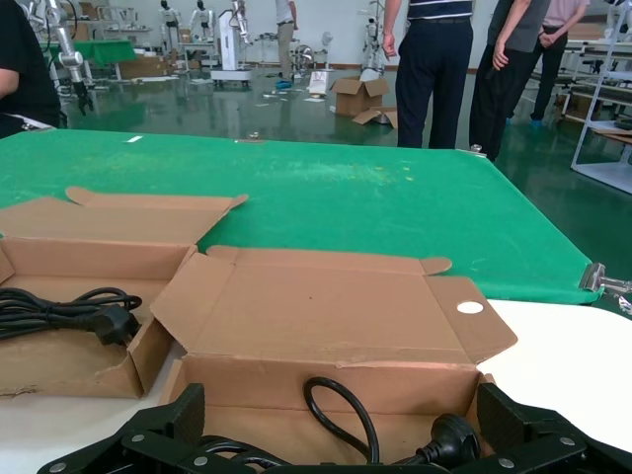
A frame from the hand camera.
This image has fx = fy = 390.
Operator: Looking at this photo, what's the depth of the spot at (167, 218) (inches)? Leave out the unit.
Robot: 22.2
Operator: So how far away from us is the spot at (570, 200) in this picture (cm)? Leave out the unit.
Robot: 241.9
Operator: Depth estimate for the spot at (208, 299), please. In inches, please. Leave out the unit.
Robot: 14.9
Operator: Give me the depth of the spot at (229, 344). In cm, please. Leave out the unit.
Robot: 32.1
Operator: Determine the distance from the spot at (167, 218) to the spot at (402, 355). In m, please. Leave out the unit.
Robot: 0.401
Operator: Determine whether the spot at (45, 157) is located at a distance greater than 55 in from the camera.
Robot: Nope
